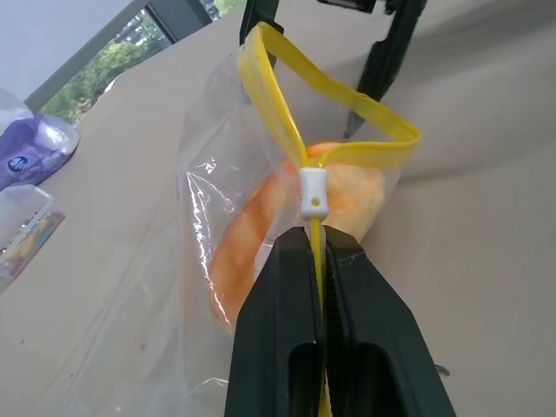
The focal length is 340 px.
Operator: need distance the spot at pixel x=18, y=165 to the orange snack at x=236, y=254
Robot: 43.6 cm.
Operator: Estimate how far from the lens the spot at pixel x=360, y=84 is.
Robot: 17.9 cm.
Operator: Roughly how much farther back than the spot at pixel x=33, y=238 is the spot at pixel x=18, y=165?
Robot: 10.7 cm.
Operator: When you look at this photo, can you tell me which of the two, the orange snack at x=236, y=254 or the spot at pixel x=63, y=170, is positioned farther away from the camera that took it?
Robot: The spot at pixel x=63, y=170.
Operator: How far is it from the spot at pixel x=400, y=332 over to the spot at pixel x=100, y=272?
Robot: 23.3 cm.
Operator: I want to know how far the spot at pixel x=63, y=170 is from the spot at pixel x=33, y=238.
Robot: 15.4 cm.
